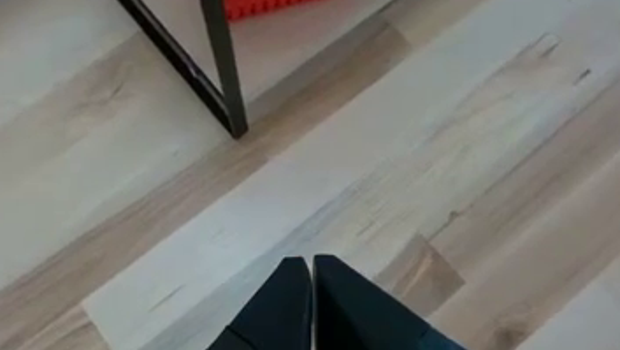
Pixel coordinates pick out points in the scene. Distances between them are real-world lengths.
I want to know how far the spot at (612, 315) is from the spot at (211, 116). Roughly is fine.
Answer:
around 27 cm
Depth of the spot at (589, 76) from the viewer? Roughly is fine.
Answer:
around 39 cm
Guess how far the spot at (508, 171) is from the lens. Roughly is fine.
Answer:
around 37 cm
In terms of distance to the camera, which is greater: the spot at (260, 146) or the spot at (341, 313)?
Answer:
the spot at (260, 146)
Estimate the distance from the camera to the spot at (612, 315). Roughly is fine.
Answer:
around 34 cm
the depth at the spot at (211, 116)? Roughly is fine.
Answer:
around 37 cm
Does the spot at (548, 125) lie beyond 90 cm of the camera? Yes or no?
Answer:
no
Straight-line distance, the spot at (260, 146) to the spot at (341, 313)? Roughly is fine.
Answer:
around 29 cm
